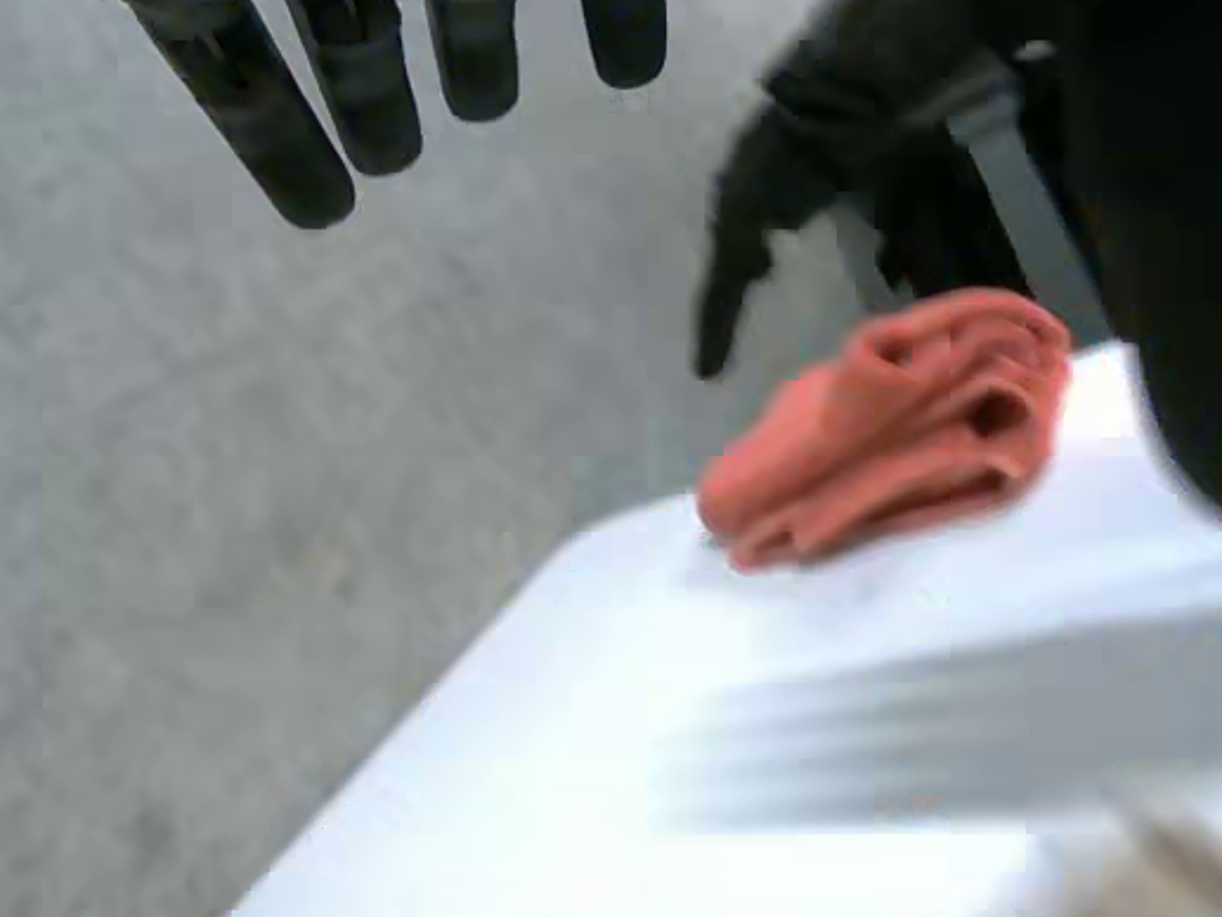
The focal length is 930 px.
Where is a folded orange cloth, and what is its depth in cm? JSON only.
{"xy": [908, 419], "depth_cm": 51.1}
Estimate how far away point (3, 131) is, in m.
0.604
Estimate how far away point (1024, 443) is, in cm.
49.6
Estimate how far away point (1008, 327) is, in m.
0.501
